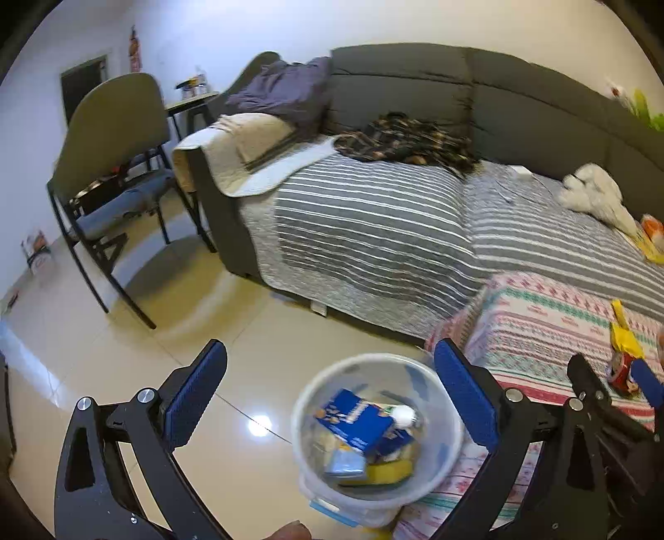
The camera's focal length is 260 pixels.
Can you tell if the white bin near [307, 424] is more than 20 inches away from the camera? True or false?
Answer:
False
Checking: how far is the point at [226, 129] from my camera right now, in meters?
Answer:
Depth: 0.558 meters.
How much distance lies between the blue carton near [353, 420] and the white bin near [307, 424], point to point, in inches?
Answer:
2.2 inches or so.
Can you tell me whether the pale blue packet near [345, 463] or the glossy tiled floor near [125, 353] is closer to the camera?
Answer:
That would be the pale blue packet.
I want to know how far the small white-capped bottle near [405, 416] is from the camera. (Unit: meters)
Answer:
Close to 0.299 meters.
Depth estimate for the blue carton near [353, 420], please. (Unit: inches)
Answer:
The camera is 10.7 inches from the blue carton near [353, 420].
